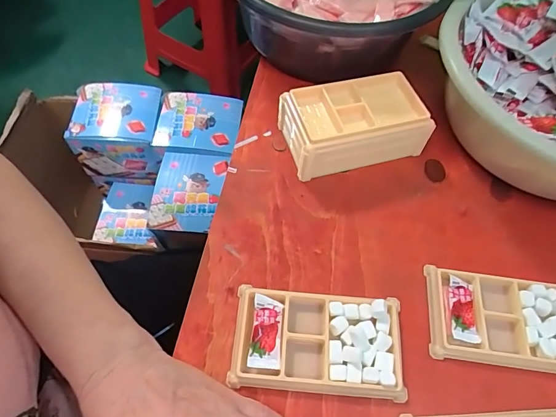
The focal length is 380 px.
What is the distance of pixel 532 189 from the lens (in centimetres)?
37.6

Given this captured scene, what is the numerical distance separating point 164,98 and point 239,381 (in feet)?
2.126

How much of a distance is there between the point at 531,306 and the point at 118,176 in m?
0.795

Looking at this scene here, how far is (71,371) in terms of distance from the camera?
0.259 metres

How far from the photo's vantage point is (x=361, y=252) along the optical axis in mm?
360

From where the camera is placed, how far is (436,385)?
0.307m

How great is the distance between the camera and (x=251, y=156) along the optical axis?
1.348ft

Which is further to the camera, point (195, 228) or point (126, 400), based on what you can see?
point (195, 228)

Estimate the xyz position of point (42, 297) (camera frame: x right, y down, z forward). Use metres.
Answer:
(-0.167, 0.063, 0.270)

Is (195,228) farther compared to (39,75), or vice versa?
(39,75)

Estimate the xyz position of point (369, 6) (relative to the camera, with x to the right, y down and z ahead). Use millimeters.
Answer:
(101, -222, 420)

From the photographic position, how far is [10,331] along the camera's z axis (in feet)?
0.827

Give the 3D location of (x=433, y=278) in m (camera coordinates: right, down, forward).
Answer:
(0.141, 0.063, 0.346)

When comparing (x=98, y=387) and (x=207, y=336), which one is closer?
(x=98, y=387)

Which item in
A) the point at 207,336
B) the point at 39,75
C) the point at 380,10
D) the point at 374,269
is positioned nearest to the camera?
the point at 207,336

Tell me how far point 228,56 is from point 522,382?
1229 mm

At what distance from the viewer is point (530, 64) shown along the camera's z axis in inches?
15.80

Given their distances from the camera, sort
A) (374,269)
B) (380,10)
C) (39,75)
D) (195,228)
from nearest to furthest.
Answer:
1. (374,269)
2. (380,10)
3. (195,228)
4. (39,75)

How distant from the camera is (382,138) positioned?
0.375m

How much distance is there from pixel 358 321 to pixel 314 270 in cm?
6.0

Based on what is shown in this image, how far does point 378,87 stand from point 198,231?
0.393 m

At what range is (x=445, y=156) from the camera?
421 mm

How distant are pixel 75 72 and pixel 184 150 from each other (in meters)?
1.125
